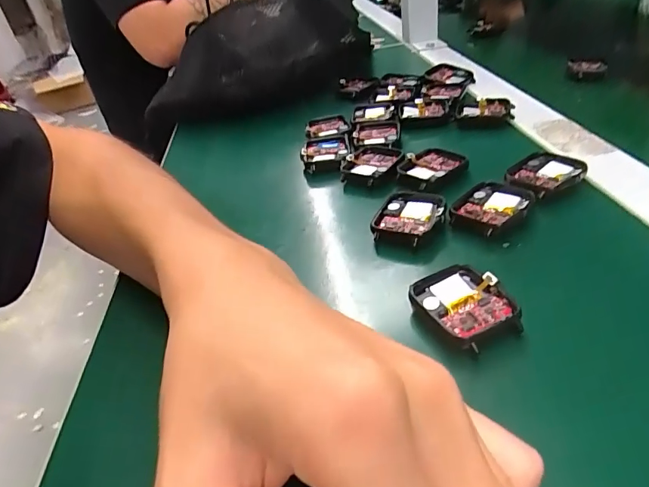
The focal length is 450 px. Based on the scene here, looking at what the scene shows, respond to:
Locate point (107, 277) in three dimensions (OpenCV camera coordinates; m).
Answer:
(-0.771, 0.123, 1.628)

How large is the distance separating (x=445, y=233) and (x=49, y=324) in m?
1.541

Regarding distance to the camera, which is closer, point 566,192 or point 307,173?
point 566,192

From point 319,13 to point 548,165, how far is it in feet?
1.309

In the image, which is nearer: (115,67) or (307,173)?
(307,173)

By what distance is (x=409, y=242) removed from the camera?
9.73 inches

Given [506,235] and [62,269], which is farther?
[62,269]

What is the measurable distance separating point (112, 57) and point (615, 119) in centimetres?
131.3

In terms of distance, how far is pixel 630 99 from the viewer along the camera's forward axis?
4.074ft

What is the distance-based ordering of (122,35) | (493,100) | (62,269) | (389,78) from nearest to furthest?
1. (493,100)
2. (389,78)
3. (122,35)
4. (62,269)

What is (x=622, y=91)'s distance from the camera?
1.234 metres

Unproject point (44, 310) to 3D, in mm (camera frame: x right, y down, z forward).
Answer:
(-900, 216, 1477)

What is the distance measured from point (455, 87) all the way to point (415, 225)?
23.8 centimetres

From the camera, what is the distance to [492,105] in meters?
0.381

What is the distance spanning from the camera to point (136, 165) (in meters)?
0.271

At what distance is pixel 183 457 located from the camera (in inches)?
4.53

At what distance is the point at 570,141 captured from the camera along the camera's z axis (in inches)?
12.78

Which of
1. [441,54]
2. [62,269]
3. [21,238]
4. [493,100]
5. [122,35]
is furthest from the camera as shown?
[62,269]

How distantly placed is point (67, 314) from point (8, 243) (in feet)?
4.541

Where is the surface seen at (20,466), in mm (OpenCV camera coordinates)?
(-707, 519, 1063)

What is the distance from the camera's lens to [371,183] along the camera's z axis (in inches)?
12.05

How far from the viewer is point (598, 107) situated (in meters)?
1.292

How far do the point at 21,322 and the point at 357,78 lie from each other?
4.709 feet
